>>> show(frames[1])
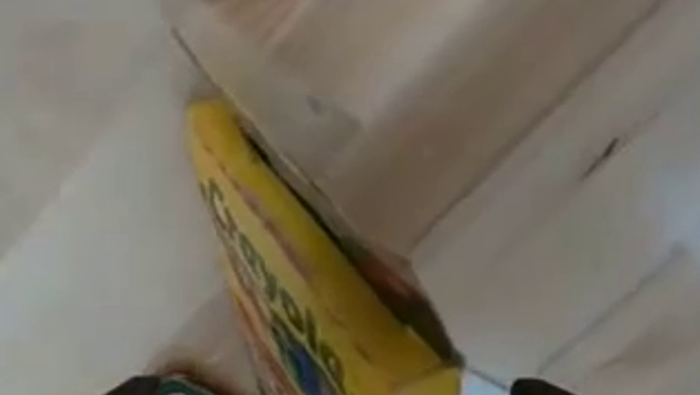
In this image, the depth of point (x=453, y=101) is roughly 157 millimetres.
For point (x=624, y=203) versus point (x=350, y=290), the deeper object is point (x=624, y=203).
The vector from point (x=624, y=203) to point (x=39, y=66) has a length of 146 millimetres.
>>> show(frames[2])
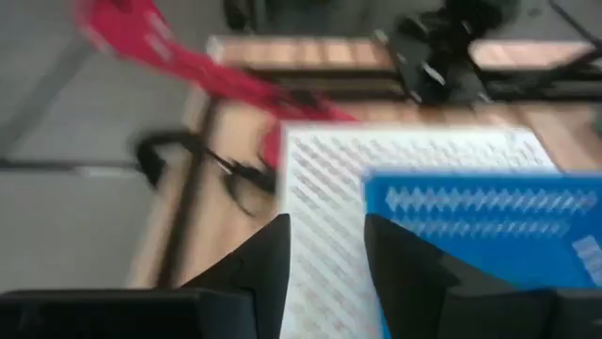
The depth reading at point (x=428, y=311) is 64 millimetres.
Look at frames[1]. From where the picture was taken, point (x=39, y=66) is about 120 millimetres away.
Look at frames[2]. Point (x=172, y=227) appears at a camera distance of 344 millimetres.
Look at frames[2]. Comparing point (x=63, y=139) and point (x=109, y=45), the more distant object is point (x=63, y=139).
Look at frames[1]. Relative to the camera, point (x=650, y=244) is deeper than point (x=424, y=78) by 60 millimetres.
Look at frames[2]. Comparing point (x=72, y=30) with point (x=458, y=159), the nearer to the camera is point (x=458, y=159).
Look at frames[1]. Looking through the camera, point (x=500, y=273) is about 195 millimetres away.
